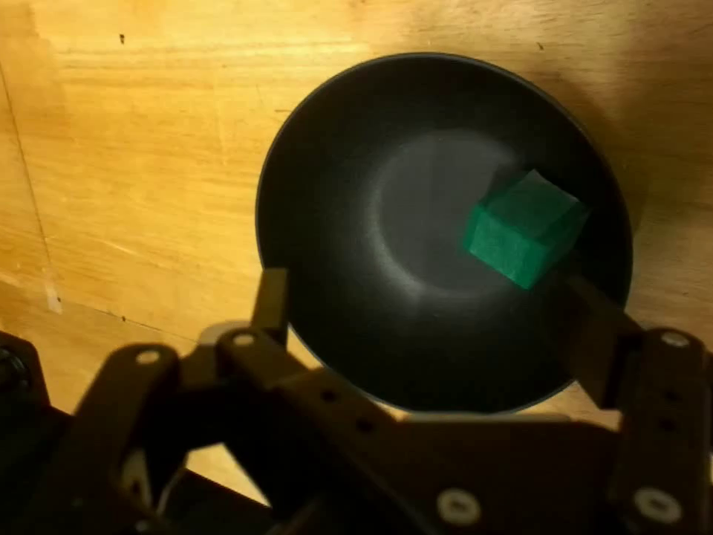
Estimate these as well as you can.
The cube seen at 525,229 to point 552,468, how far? Around 15.3 centimetres, point to point.
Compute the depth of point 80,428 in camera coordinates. It's 8.6 centimetres away.
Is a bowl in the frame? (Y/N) Y
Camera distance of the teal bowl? I don't see any teal bowl in this image.
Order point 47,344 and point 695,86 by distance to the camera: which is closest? Point 695,86 is closer.
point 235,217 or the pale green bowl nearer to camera I can't spot any pale green bowl.
